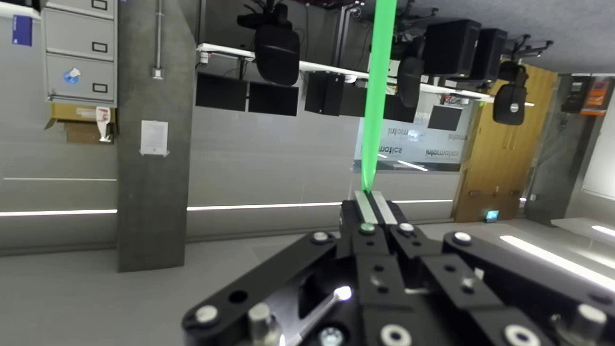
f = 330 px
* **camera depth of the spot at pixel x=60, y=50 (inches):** 91.5
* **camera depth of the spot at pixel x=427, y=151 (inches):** 190.4
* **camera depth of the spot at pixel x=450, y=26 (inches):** 135.1
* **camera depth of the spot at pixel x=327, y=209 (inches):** 170.7
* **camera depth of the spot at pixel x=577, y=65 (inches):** 184.5
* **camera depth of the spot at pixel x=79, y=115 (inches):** 100.0
